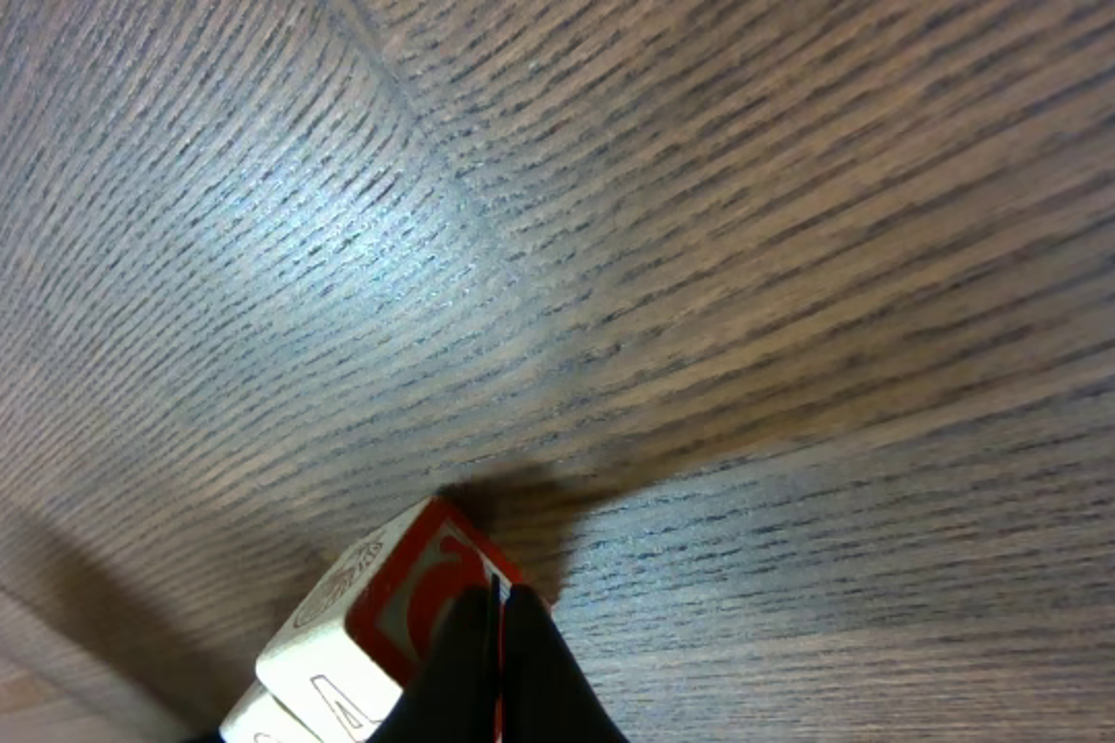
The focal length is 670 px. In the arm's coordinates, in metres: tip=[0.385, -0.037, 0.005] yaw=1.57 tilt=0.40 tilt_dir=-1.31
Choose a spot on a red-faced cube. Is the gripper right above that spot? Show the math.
Red-faced cube: pixel (337, 661)
Going straight down, the gripper lands at: (537, 539)
Gap right in the image ≈ -0.018 m
Gap up in the image ≈ -0.003 m
Image right, in the arm's axes = (cos(yaw), sin(yaw)) = (cos(1.57), sin(1.57)) = (0.001, 1.000)
Image up, in the arm's axes = (-sin(yaw), cos(yaw)) = (-1.000, 0.001)
Move = gap right * image right + gap up * image up = -0.018 * (0.001, 1.000) + (-0.003) * (-1.000, 0.001) = (0.003, -0.018) m
Target = tip + move = (0.385, -0.037) + (0.003, -0.018) = (0.388, -0.055) m
Length of the move = sqrt(0.003^2 + (-0.018)^2) = 0.018 m
Lined up (within 0.02 m)? 0.018 < 0.02, so yes
